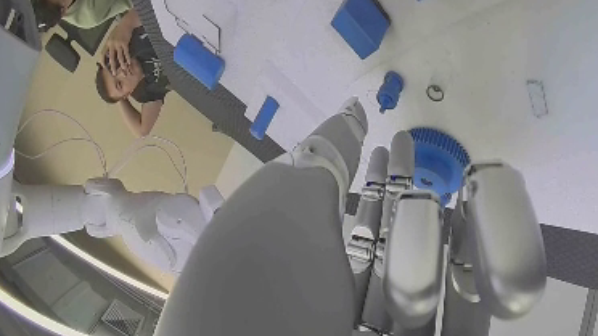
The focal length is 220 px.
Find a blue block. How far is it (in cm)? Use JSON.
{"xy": [359, 21], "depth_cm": 7.9}
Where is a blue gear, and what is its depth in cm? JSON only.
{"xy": [439, 159], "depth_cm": 14.1}
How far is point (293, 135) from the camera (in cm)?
27.4
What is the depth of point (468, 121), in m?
0.11
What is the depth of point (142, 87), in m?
0.98
